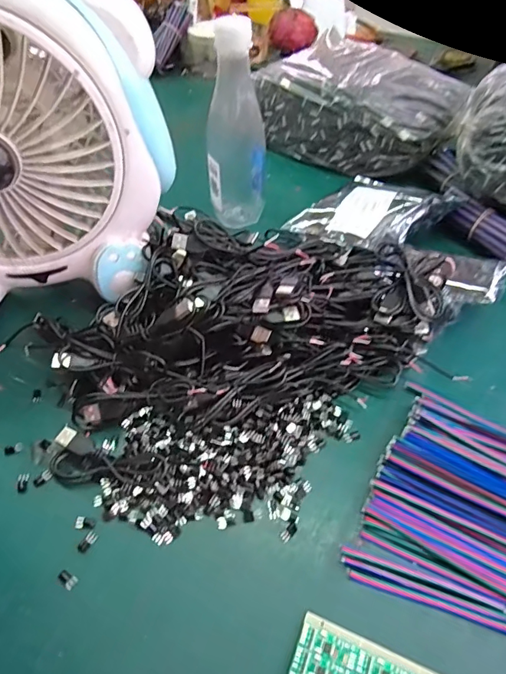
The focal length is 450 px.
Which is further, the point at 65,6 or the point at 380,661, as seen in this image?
the point at 65,6

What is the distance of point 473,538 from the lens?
286mm

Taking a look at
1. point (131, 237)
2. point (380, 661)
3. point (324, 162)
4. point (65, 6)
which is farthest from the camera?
point (324, 162)

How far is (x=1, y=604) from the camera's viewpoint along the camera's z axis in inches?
10.53

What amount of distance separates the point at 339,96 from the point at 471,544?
483 millimetres

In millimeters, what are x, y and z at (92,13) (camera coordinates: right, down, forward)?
(-104, -211, 295)

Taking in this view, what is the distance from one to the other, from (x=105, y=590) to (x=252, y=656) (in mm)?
94

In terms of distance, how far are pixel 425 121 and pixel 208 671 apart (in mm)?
556

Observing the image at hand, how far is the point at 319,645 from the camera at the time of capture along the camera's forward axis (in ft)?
0.82

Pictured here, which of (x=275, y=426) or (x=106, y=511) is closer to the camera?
(x=106, y=511)

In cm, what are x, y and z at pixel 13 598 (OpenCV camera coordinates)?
(-14.2, 15.6, 27.0)

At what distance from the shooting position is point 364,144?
0.54 metres

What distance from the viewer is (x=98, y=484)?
31.5cm

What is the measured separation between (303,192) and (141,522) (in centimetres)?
41.8

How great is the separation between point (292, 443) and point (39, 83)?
385 millimetres

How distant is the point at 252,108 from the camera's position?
0.44m

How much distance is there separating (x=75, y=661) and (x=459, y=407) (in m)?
0.31

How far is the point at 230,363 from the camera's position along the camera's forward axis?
0.37m

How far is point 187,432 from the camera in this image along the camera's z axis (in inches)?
13.21

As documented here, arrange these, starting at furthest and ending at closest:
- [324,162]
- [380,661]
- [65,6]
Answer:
[324,162]
[65,6]
[380,661]

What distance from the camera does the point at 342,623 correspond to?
10.29 inches

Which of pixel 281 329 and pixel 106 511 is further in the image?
pixel 281 329

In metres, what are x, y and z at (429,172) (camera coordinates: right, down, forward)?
(0.212, -0.197, 0.545)
